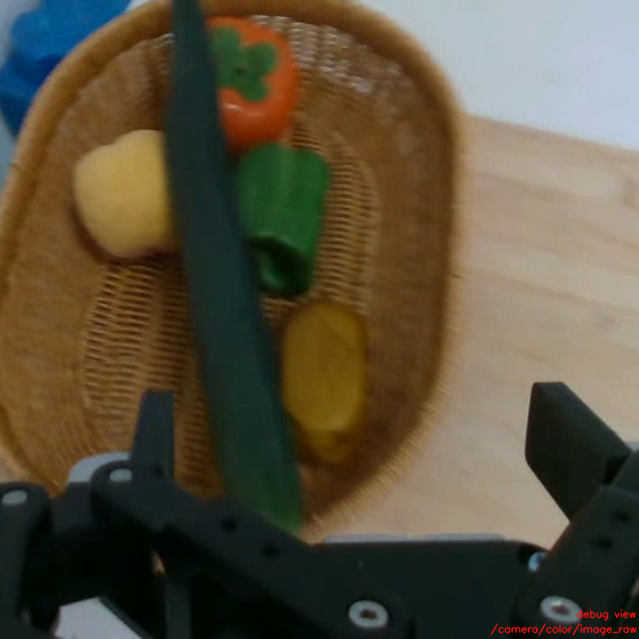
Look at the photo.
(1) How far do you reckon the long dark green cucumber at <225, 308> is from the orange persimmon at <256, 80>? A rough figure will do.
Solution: 180 millimetres
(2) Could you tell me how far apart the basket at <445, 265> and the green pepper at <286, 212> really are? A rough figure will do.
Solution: 92 millimetres
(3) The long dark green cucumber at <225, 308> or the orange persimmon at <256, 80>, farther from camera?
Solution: the orange persimmon
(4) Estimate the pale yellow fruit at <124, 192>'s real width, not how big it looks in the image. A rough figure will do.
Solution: 56 millimetres
